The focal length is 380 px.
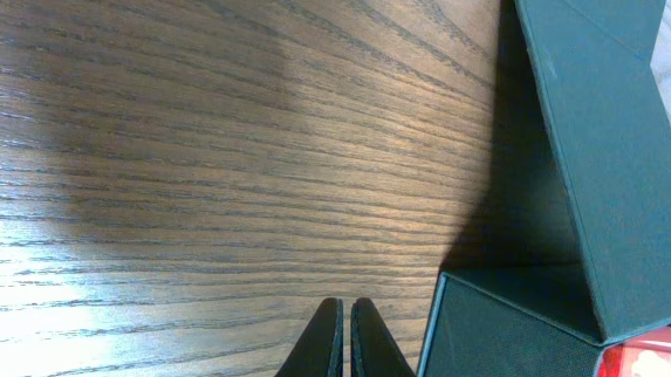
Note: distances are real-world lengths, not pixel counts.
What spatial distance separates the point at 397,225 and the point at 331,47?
0.288 ft

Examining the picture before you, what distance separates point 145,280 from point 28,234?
0.035 metres

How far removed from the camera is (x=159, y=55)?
0.117 meters

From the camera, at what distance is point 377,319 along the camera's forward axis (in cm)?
8.0

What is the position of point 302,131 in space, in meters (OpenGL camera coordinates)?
(-0.013, 0.022, -0.148)

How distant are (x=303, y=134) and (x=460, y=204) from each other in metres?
0.104

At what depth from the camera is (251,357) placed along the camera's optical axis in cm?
15.5

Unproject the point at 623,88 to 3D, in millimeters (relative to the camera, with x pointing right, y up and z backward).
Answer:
(181, 63, -231)

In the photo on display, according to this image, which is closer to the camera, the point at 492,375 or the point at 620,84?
the point at 492,375

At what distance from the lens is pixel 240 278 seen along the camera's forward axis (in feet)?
0.479

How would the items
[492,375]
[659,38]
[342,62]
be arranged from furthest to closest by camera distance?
[659,38], [492,375], [342,62]

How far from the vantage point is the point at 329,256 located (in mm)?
167

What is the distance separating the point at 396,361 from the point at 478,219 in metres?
0.171

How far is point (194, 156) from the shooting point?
0.129 m

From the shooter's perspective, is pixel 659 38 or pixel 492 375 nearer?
pixel 492 375

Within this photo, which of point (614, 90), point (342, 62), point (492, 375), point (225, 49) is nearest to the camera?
point (225, 49)

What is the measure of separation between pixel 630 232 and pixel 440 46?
0.126 metres

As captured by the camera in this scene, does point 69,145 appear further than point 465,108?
No

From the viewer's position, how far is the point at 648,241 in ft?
0.603

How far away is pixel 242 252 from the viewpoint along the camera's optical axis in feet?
0.474

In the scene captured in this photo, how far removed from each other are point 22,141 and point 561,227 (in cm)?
30.4

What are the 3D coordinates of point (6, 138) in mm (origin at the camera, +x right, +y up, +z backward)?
(-88, 13, -102)

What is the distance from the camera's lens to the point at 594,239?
15.2 centimetres
